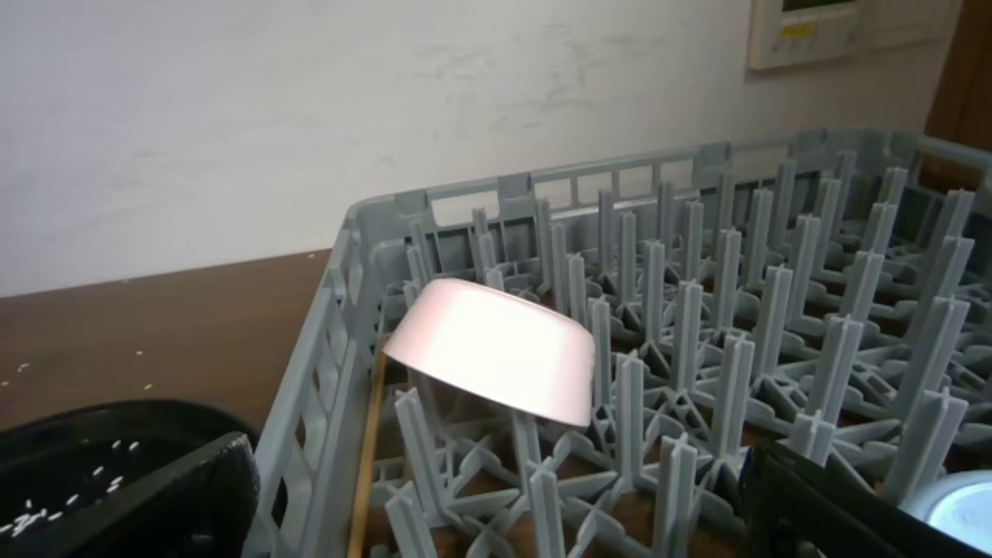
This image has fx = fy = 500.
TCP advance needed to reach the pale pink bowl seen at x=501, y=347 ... 128 mm
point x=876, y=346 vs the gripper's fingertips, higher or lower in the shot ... higher
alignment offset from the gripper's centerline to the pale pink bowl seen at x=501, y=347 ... right: 4 mm and down: 56 mm
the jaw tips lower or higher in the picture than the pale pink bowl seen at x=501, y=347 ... lower
